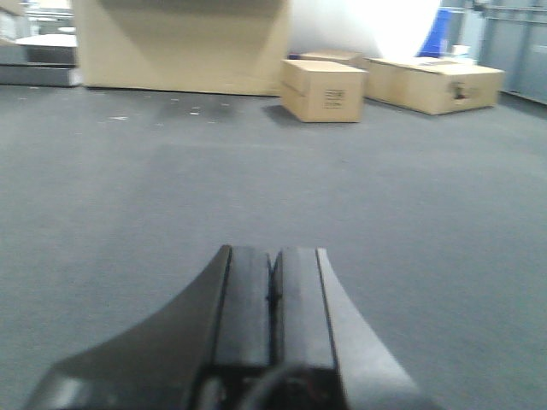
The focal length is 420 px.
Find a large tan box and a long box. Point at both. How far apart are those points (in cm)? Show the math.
Large tan box: at (320, 90), depth ≈ 77.0 cm
Long box: at (203, 46), depth ≈ 92.2 cm
Difference in the image plane ≈ 26.6 cm
Depth difference = 92.2 - 77.0 = 15.2 cm
Distance = √(difference in the image plane² + depth difference²) = √(26.6² + 15.2²) = 30.6 cm
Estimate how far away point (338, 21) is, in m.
1.06
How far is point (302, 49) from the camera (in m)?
1.11
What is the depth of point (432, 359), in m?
0.27
